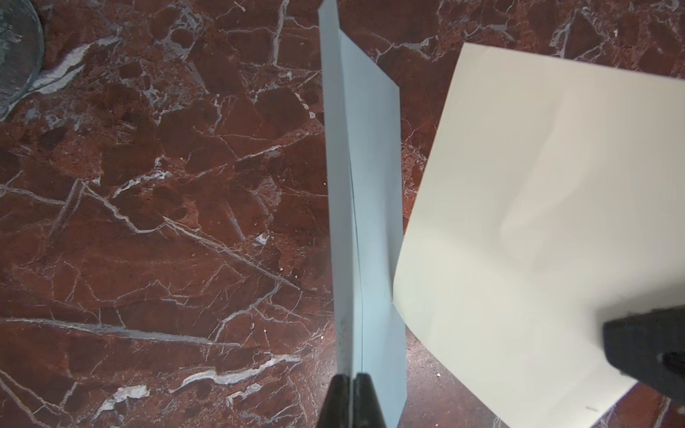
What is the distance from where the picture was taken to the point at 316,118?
28.6 centimetres

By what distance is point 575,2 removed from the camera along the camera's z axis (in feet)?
0.972

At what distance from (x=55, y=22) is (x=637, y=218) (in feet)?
1.407

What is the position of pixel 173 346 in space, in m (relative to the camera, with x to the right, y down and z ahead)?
(-0.161, 0.119, 0.280)

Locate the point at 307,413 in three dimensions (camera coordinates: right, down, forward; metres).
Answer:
(-0.034, 0.186, 0.287)

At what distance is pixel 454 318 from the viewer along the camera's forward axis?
0.495ft

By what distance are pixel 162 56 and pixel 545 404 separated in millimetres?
366

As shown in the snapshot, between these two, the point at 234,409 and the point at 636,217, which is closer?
the point at 636,217

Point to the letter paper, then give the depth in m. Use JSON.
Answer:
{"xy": [568, 211], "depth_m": 0.110}

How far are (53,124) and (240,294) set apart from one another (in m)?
0.220

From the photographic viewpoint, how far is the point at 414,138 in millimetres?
290

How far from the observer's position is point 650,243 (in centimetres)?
9.5

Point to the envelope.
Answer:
[367, 167]

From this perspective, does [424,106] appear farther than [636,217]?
Yes

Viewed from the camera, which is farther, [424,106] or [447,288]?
[424,106]

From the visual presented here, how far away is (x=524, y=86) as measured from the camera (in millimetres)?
115

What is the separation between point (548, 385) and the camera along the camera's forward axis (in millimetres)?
122

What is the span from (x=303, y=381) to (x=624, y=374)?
254mm

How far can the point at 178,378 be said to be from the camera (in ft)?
0.921
